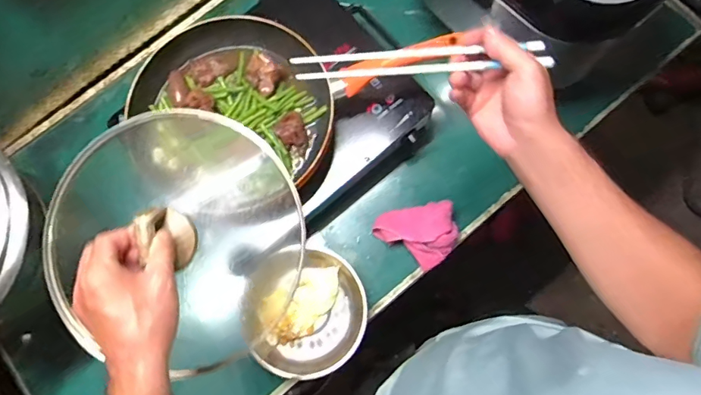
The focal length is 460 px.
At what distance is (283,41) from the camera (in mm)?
694

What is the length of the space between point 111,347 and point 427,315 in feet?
4.14

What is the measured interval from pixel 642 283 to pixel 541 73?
0.702 ft

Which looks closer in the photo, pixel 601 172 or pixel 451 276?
pixel 601 172

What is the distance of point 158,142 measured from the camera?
0.66 m

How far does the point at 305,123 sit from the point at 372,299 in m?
0.28

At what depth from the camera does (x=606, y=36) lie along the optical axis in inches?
23.69

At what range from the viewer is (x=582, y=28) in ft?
1.98

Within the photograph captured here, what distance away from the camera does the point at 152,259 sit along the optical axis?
413 millimetres

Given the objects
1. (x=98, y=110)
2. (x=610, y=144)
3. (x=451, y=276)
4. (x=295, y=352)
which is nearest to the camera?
(x=295, y=352)

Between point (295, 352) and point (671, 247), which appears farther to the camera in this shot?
point (295, 352)

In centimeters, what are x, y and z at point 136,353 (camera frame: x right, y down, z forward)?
(-17.5, 12.7, 37.3)

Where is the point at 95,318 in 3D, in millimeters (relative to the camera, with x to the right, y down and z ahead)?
(-213, 100, 382)

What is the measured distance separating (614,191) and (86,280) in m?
0.47

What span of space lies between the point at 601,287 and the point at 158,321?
411mm

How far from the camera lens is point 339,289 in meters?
0.68

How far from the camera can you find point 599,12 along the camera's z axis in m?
0.58

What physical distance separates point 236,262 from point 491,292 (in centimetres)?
106.0

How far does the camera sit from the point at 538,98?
41.8 cm

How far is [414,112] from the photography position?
683mm

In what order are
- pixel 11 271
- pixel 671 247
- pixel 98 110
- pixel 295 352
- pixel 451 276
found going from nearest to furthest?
pixel 671 247
pixel 11 271
pixel 295 352
pixel 98 110
pixel 451 276

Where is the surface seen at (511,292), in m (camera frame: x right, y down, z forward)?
(0.535, 0.314, 1.523)
